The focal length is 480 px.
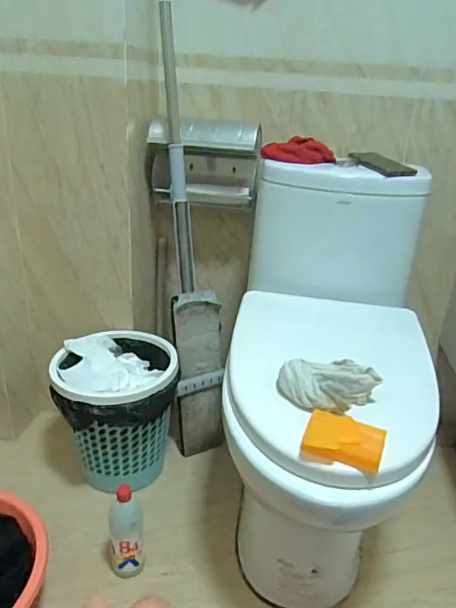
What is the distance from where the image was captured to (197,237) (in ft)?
4.060

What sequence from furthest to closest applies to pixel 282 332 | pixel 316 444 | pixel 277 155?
pixel 277 155, pixel 282 332, pixel 316 444

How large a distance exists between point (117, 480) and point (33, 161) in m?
0.705

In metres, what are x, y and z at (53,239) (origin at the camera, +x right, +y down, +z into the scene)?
(-0.397, -0.145, 1.083)

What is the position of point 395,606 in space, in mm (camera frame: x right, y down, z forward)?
(317, 574, 904)

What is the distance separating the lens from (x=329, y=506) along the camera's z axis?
0.633 metres

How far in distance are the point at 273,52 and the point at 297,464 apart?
86.9cm

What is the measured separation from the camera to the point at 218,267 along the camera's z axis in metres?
1.267

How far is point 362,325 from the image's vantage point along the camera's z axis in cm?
93.5

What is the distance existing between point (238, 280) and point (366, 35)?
0.627 meters

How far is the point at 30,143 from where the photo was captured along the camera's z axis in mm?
1002

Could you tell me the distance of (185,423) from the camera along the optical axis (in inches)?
45.01

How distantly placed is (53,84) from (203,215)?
0.441 m

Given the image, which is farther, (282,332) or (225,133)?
(225,133)

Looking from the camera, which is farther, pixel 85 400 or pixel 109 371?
pixel 109 371

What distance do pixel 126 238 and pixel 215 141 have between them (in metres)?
0.287

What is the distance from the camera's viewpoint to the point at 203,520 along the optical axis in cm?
101.0

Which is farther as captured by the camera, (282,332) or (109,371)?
(109,371)

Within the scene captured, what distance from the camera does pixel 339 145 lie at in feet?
3.578

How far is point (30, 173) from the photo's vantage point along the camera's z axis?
1.027 metres

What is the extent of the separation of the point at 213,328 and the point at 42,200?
1.564ft

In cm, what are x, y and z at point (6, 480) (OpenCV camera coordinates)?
(-49.8, 39.6, 107.0)

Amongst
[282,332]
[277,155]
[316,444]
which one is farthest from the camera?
[277,155]
